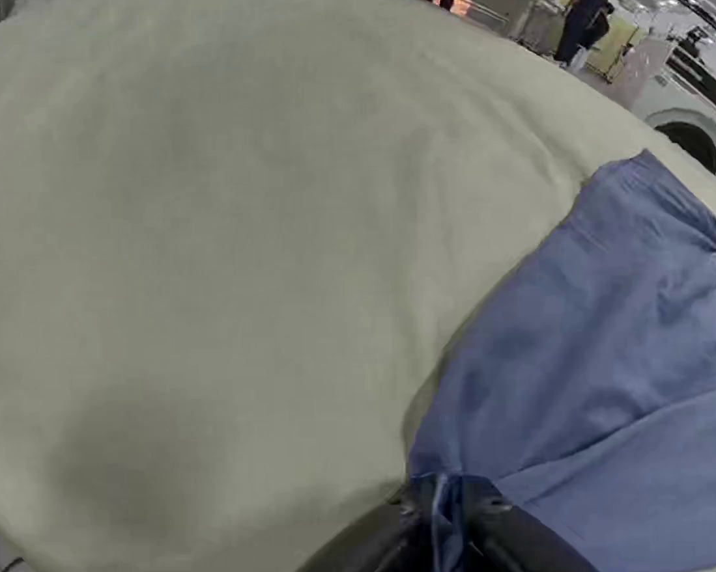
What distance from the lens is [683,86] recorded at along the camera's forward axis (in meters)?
0.809

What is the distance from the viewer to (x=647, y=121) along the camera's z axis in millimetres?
967

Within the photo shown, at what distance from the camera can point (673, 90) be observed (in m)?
0.839

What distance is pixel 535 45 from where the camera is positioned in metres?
4.417

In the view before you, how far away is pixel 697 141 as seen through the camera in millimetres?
903

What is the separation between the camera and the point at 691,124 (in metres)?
0.873
